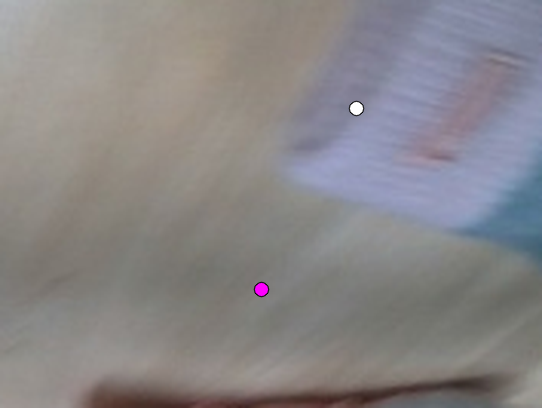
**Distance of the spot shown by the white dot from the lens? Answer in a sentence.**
I'd say 6.3 inches.

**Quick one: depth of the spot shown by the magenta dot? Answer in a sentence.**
I'd say 9.3 inches.

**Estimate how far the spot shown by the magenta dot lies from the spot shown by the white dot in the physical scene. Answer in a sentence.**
My estimate is 3.8 inches.

